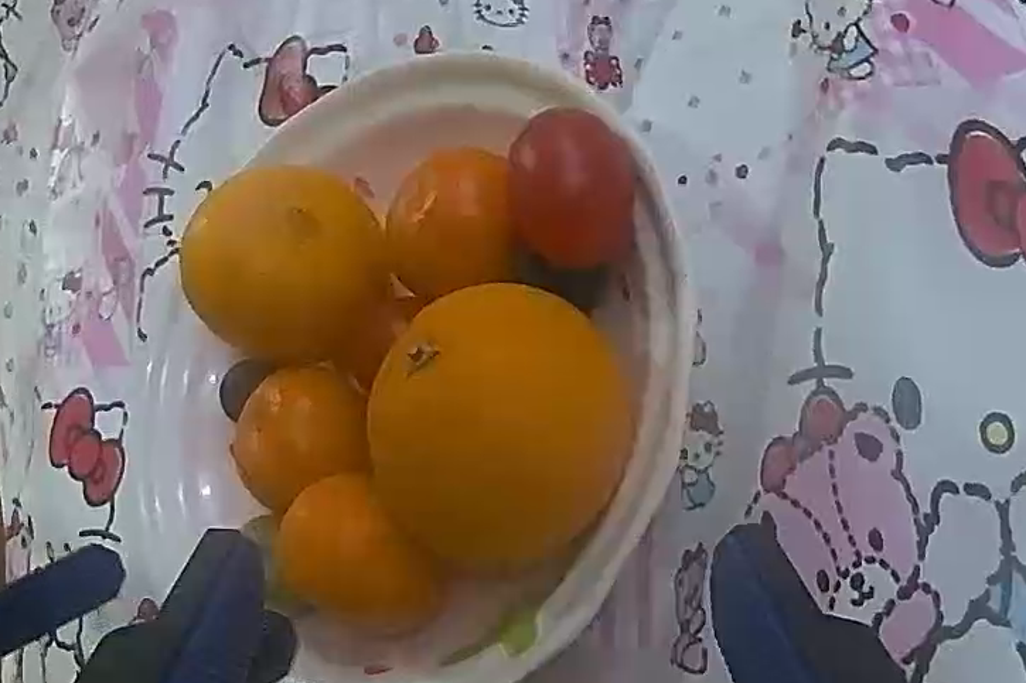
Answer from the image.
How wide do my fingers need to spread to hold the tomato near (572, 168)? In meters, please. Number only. 0.029
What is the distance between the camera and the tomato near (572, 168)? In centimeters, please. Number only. 19.5
